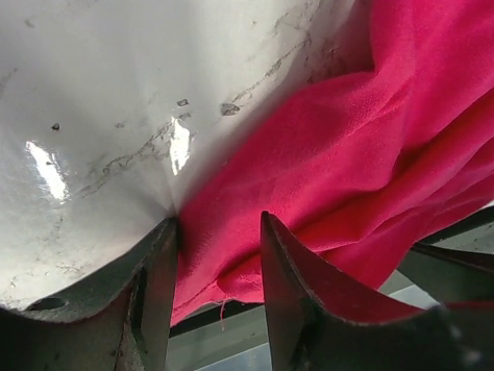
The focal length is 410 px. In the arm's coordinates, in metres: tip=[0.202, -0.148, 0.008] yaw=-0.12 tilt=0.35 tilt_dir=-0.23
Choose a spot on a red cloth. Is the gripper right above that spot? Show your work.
Red cloth: at (379, 157)
Going straight down, the gripper lands at: (216, 221)
Gap right in the picture ≈ 0.059 m
Gap up in the picture ≈ 0.018 m
Picture right, in the arm's axes = (cos(yaw), sin(yaw)) = (cos(-0.12), sin(-0.12)) = (0.993, -0.120)
Picture up, in the arm's axes = (-sin(yaw), cos(yaw)) = (0.120, 0.993)
Move = gap right · picture right + gap up · picture up = 0.059 · (0.993, -0.120) + 0.018 · (0.120, 0.993) = (0.061, 0.011) m
New position = tip + move = (0.202, -0.148) + (0.061, 0.011) = (0.263, -0.137) m
Length of the move = √(0.061² + 0.011²) = 0.062 m
Lined up (within 0.02 m)? 0.062 ≥ 0.02, so no
